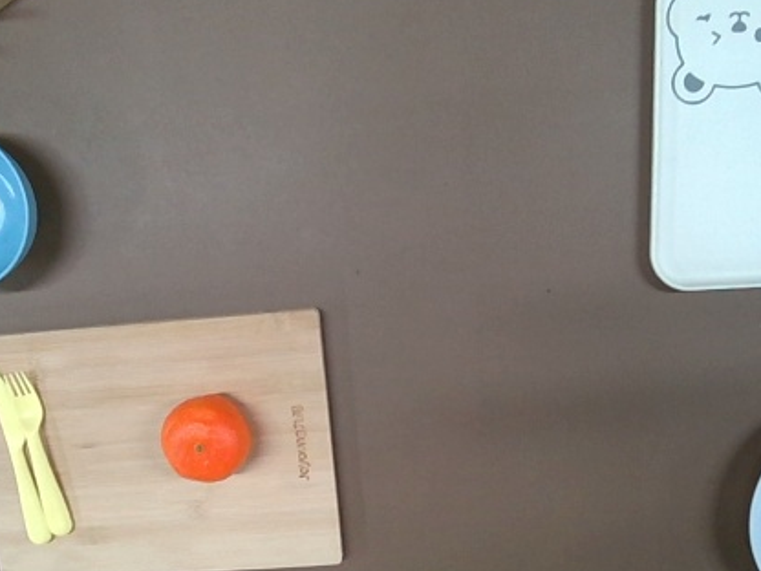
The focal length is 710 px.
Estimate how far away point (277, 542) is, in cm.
66.0
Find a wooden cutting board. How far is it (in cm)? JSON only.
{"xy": [108, 383], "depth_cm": 63.5}
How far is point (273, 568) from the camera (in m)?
0.665
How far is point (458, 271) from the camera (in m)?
0.619
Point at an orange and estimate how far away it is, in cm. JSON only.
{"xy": [205, 434], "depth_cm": 58.2}
